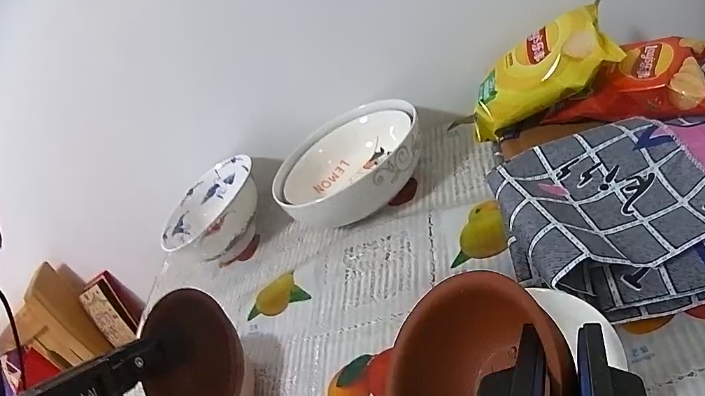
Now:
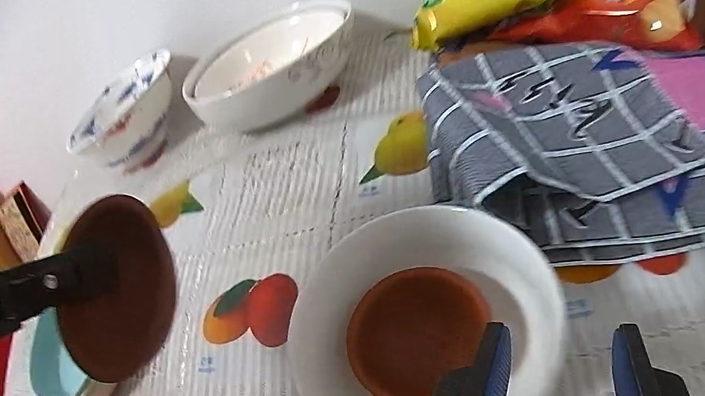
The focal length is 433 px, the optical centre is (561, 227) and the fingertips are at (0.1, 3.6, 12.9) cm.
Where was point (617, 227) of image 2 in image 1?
[666, 285]
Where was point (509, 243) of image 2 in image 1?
[581, 312]
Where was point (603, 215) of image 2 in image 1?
[654, 277]
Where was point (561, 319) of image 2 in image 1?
[627, 364]
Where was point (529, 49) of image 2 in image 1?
[577, 137]
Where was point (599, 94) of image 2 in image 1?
[641, 171]
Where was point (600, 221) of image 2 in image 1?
[652, 282]
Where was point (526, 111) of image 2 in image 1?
[582, 195]
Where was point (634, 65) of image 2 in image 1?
[668, 139]
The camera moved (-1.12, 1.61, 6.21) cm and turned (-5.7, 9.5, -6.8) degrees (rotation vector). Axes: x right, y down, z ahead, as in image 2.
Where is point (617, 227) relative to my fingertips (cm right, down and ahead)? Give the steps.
Match in image 1: (666, 285)
Lens distortion: too large to triangulate
Estimated depth ≈ 24.6 cm
Right of the camera = (x - centre x) × depth / focal length = (617 - 561) × 24.6 / 433 = 3.2 cm
Down from the camera = (y - centre y) × depth / focal length = (227 - 227) × 24.6 / 433 = 0.0 cm
Offset = (right, down, depth) - fingertips = (3.2, 0.0, 24.6) - (0.1, 3.6, 12.9) = (3.1, -3.6, 11.7) cm
Between the fingers? no
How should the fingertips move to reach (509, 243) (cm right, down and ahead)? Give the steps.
Match in image 1: (581, 312)
Lens distortion: too large to triangulate
Estimated depth ≈ 19.2 cm
Right of the camera = (x - centre x) × depth / focal length = (509 - 561) × 19.2 / 433 = -2.3 cm
Down from the camera = (y - centre y) × depth / focal length = (243 - 227) × 19.2 / 433 = 0.7 cm
Offset = (right, down, depth) - fingertips = (-2.3, 0.7, 19.2) - (0.1, 3.6, 12.9) = (-2.4, -2.9, 6.3) cm
Between the fingers? no
